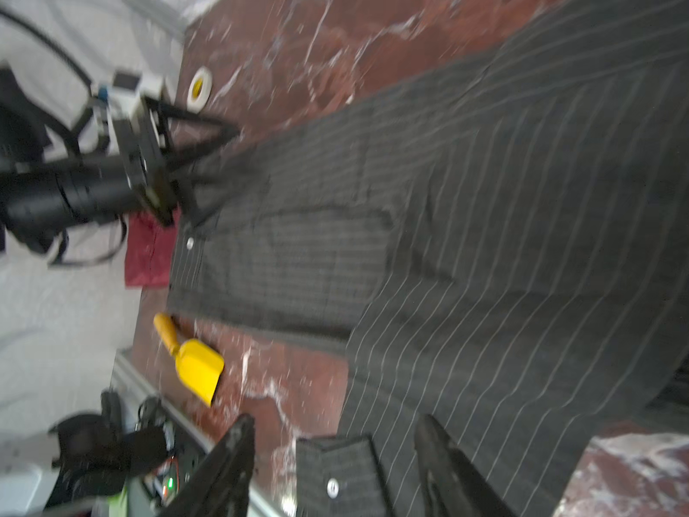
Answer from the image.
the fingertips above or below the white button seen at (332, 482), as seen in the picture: above
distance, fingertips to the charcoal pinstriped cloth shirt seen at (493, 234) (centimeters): 16.7
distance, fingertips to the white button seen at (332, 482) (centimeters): 22.4
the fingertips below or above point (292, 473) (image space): above
